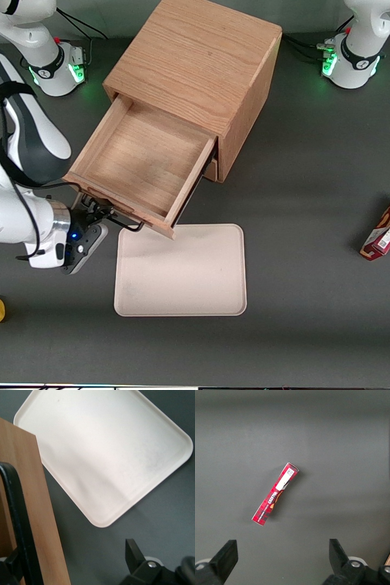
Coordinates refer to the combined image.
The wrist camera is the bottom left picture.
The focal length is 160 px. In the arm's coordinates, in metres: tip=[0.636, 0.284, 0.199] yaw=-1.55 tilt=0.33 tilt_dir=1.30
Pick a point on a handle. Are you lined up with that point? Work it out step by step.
Handle: pixel (16, 508)
Spot straight below the gripper: (113, 507)
Error right in the image ≈ -0.029 m
Error up in the image ≈ 0.040 m
Image right, in the arm's axes = (cos(yaw), sin(yaw)) = (cos(-1.55), sin(-1.55)) = (0.021, -1.000)
Image up, in the arm's axes = (-sin(yaw), cos(yaw)) = (1.000, 0.021)
Move = error right × image right + error up × image up = -0.029 × (0.021, -1.000) + 0.040 × (1.000, 0.021) = (0.039, 0.030) m
Goal = tip + move = (0.636, 0.284) + (0.039, 0.030) = (0.675, 0.314) m
Distance to move = √(0.039² + 0.030²) = 0.049 m
Lined up (within 0.02 m)? 0.049 ≥ 0.02, so no
